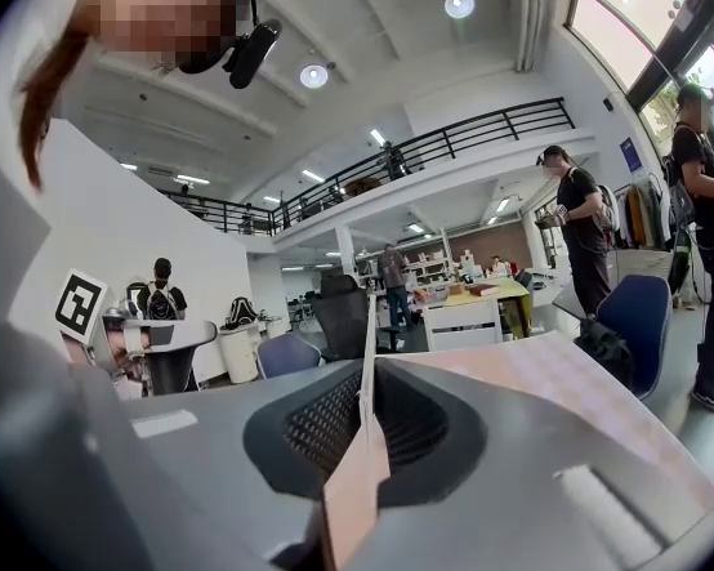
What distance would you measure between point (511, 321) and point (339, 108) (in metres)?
5.616

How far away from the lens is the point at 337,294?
169.0 centimetres

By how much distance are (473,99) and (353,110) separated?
9.198ft

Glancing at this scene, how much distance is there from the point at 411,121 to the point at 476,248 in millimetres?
4676

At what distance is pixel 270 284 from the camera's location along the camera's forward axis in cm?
629.8

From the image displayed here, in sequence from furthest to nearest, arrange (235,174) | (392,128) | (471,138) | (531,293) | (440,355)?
(235,174), (392,128), (471,138), (531,293), (440,355)

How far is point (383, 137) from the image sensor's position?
5005 millimetres

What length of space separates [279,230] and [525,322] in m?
6.095

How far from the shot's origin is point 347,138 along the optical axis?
16.185 ft

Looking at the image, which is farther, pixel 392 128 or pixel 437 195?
pixel 392 128

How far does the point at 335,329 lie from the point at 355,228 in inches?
155.76

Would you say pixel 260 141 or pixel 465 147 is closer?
pixel 465 147

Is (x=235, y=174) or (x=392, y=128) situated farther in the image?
(x=235, y=174)

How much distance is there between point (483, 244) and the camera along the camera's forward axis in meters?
5.844

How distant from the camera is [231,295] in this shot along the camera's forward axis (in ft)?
9.194

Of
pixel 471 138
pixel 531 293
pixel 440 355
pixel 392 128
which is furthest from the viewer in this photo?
pixel 392 128

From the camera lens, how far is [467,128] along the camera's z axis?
107.61 inches

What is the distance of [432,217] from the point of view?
5.084 m

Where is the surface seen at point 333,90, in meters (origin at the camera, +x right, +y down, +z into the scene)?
(-0.724, -4.921, 3.591)

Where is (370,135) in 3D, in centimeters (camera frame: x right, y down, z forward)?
(34.4, -453.1, 492.8)

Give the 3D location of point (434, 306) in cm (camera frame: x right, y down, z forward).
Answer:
(140.4, 39.2, 337.0)

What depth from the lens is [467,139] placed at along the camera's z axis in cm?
277.5

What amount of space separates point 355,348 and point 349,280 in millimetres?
594
